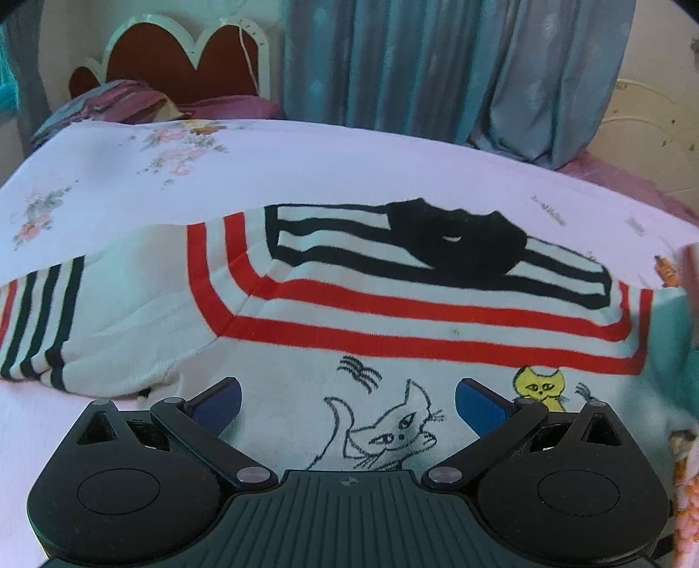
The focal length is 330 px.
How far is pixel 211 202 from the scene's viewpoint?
0.33 meters

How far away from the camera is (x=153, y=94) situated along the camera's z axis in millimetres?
1058

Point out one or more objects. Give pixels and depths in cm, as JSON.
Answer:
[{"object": "grey-blue curtain", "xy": [437, 66], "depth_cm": 111.0}, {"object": "bed", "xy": [306, 162], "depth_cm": 38.8}, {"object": "scalloped red headboard", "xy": [184, 57], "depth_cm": 113.0}]

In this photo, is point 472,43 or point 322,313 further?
point 472,43

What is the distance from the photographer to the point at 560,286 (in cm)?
27.8

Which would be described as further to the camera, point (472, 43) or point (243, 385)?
point (472, 43)

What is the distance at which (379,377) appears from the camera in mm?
213

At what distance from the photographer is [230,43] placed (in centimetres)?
110.8

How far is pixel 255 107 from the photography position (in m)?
1.26

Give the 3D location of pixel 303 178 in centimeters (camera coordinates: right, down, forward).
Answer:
(-5.5, -14.5, 36.2)

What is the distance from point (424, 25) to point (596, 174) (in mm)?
1054

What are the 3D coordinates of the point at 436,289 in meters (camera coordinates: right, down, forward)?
(0.071, -0.010, 0.265)

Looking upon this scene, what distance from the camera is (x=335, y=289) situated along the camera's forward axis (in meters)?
0.26

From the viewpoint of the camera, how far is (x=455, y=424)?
194mm

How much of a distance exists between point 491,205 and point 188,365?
0.36 metres

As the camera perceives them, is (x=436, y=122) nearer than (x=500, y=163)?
No

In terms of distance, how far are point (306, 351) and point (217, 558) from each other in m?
0.18

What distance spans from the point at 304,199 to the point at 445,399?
9.66 inches
